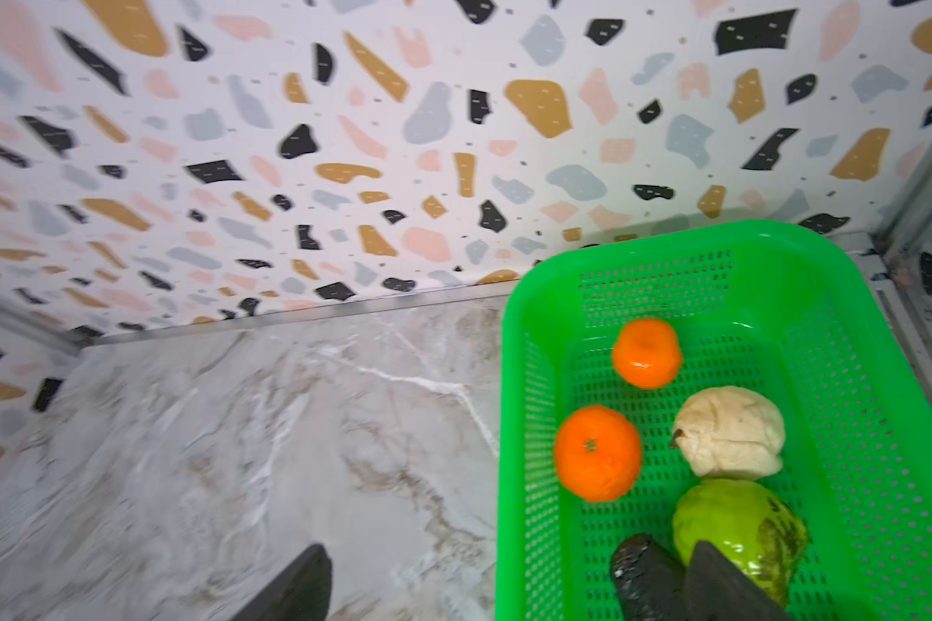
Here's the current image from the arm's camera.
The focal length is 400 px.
| lateral and vertical end effector move to the green basket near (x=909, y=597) | Right: 239 mm, down: 147 mm. |
| range to the orange fruit near (x=599, y=439) from gripper tips | 231 mm. |
| the green basket approach depth from the fingertips | 86 mm. |
